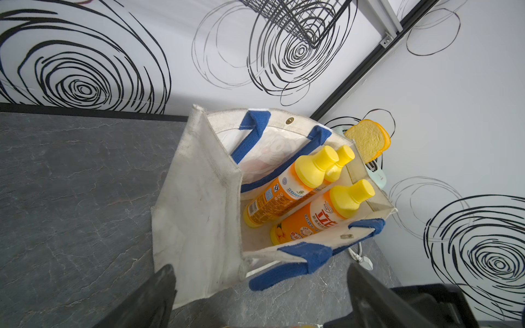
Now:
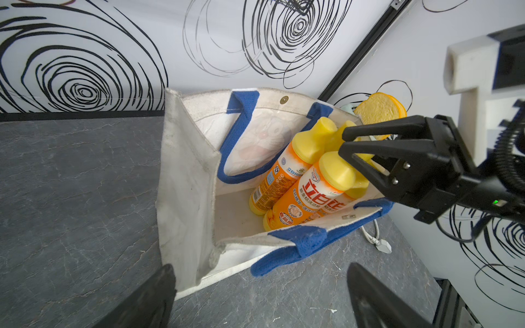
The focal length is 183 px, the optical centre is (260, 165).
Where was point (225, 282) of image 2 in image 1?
[217, 294]
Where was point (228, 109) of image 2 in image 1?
[240, 126]
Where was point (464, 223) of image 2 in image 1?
[435, 245]
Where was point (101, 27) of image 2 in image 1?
[112, 29]
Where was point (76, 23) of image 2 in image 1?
[87, 22]
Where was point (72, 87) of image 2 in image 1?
[72, 82]
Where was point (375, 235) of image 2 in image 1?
[358, 252]
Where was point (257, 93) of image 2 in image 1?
[268, 113]
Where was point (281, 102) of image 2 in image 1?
[287, 122]
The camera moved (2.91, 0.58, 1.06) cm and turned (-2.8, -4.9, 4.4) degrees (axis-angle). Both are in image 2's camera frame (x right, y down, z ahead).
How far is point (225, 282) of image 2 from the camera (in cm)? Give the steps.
In image 1: (217, 294)
Lens distortion: small, but non-square pixels can throw off triangulation
Depth by eye ≈ 31.4 cm
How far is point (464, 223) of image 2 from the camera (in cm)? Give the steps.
In image 1: (435, 245)
Lens distortion: small, but non-square pixels can throw off triangulation
Depth by eye ≈ 53.6 cm
